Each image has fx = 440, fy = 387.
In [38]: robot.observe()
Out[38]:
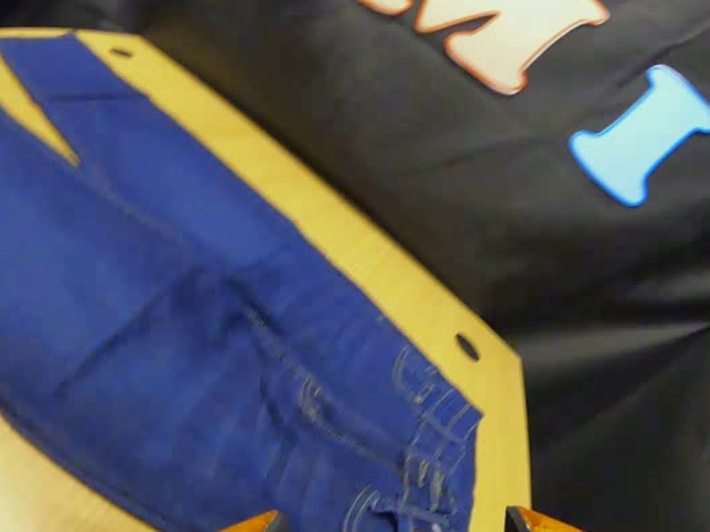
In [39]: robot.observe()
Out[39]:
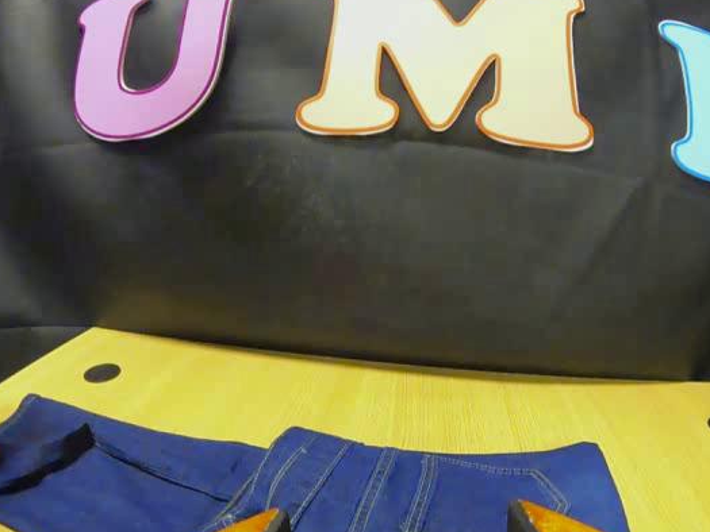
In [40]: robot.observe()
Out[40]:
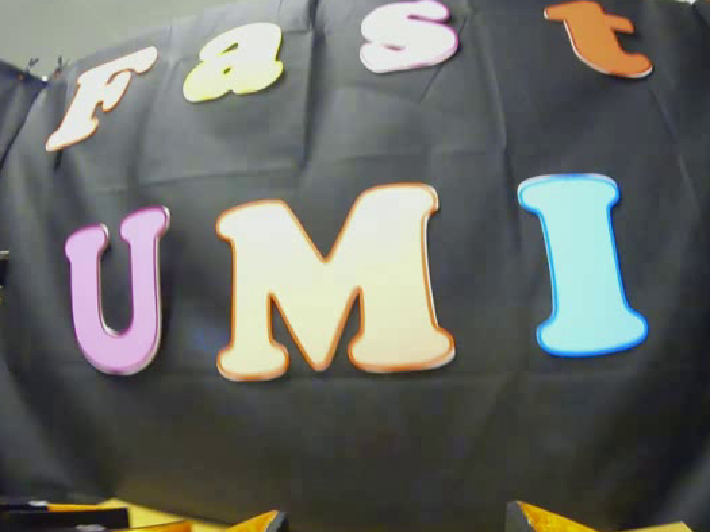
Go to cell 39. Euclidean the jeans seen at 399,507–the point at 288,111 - 0.49 metres.
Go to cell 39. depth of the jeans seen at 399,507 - 0.27 metres.
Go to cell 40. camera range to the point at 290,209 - 0.69 metres.
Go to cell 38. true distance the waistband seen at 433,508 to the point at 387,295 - 0.35 metres.
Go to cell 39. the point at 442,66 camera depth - 0.46 metres.
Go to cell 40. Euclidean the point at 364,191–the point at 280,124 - 0.24 metres.
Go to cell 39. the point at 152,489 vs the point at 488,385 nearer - The point at 152,489.
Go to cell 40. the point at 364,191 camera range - 0.68 metres.
